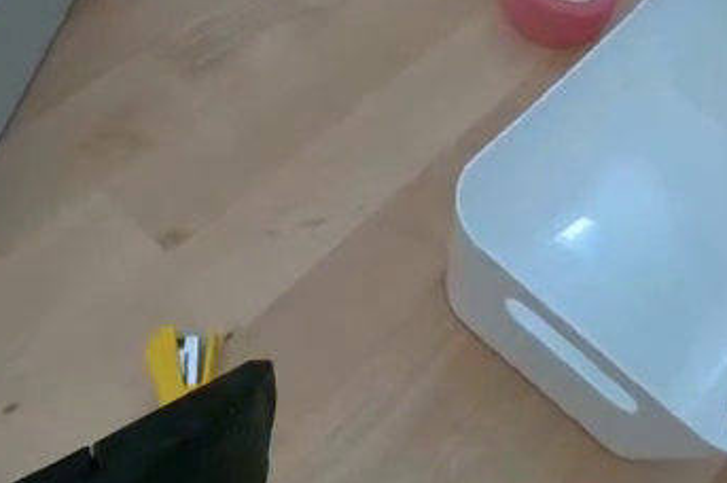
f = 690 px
Which side of centre would the red tape roll appear on in a copy of this photo wrongly mirrored left-to-right twice, left or right? Format: JSON -> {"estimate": "right"}
Hand placement for shoving the red tape roll away from the gripper: right or left side of it, from the camera's view? Format: JSON -> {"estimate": "left"}
